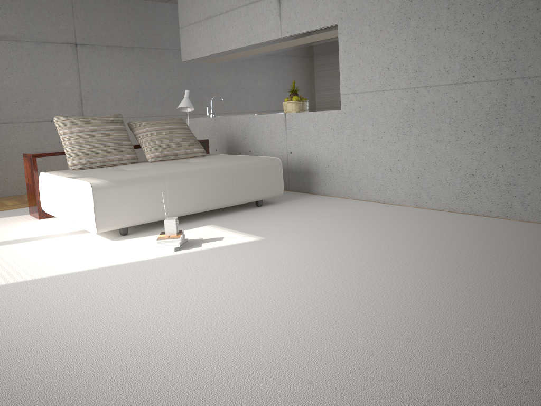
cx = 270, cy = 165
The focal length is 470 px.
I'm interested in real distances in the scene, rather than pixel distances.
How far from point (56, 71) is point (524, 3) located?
258 inches

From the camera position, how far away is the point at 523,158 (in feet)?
12.7

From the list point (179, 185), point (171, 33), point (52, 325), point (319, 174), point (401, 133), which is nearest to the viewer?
point (52, 325)

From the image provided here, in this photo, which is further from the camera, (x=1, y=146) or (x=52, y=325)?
(x=1, y=146)

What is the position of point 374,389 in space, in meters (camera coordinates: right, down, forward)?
(0.37, 0.80, 1.67)

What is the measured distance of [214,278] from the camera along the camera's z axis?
9.58 ft

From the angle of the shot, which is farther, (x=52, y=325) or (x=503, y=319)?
(x=52, y=325)

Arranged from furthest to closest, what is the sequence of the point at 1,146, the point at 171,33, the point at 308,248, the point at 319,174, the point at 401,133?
the point at 171,33
the point at 1,146
the point at 319,174
the point at 401,133
the point at 308,248

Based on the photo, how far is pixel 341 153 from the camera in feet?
17.6

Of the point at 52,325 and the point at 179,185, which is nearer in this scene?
the point at 52,325

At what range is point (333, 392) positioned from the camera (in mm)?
1664

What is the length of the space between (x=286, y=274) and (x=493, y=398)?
4.90ft

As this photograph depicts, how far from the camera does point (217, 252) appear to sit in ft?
11.4

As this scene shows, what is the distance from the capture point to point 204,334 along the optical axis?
2162 millimetres

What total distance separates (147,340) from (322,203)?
3.22m

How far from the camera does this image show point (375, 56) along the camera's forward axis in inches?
192

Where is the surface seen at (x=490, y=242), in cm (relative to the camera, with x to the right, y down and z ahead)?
(158, 55, 336)

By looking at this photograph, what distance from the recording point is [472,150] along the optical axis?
13.7ft

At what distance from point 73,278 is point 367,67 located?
11.4 ft

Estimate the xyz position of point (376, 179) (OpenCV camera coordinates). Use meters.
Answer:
(1.14, 0.15, 5.02)

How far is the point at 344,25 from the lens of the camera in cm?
513

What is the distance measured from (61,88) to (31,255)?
447cm

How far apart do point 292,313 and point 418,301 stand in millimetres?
658
